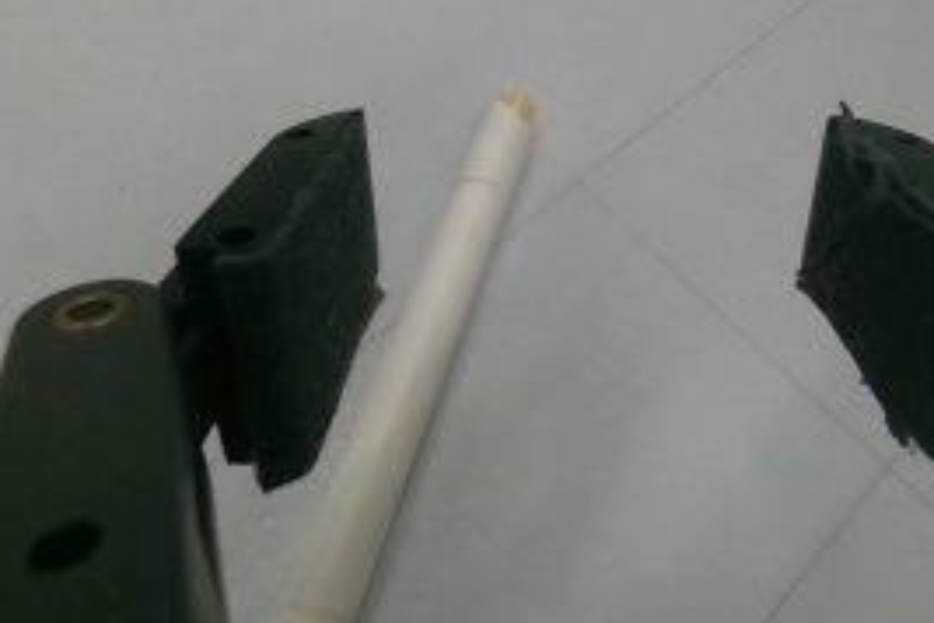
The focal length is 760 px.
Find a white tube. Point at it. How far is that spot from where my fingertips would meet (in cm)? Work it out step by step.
Where the fingertips would meet: at (575, 208), depth ≈ 10.8 cm
White tube: at (316, 614), depth ≈ 12.8 cm
Forward = object depth - fingertip depth = 12.8 - 10.8 = 2.0 cm
Right of the fingertips ≈ -4.3 cm
Down from the fingertips ≈ 6.8 cm
Total distance = √(forward² + right² + down²) = √(2.0² + (-4.3)² + 6.8²) = 8.3 cm
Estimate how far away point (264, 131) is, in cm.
18.4
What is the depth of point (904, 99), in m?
0.20
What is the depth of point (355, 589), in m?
0.13
